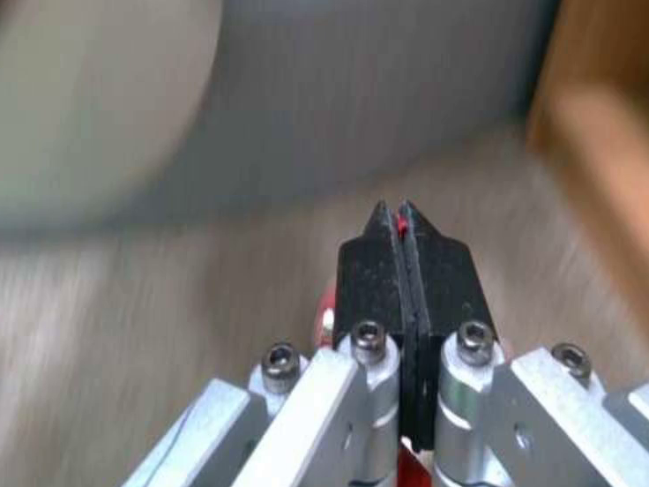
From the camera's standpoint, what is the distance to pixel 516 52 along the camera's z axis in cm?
44.2

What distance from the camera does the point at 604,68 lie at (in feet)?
1.303

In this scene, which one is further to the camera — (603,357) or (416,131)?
(416,131)

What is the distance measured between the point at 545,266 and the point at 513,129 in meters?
0.137

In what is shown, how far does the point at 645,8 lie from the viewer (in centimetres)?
37.5

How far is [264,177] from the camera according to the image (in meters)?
0.403

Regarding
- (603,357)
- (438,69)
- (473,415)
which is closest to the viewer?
(473,415)

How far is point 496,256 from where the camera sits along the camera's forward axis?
360mm

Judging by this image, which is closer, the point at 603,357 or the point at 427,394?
the point at 427,394

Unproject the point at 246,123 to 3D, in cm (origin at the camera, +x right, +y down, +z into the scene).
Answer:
(-6.6, -7.8, 37.1)

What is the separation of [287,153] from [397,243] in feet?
0.947

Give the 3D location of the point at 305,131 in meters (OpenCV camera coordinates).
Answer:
(-0.017, -0.078, 0.395)

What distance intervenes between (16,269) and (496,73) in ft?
1.524

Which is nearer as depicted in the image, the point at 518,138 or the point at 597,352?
the point at 597,352

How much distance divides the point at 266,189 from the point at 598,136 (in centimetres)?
30.1

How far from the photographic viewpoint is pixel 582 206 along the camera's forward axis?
0.370m

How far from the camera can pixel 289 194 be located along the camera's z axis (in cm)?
41.5

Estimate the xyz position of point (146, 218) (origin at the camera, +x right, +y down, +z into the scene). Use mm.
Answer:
(-154, -17, 383)

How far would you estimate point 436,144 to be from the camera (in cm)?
43.1

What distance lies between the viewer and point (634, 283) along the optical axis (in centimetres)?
33.4

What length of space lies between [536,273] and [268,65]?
260 millimetres

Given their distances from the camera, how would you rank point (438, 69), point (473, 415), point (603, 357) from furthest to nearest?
point (438, 69), point (603, 357), point (473, 415)

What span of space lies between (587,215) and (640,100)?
0.106 metres
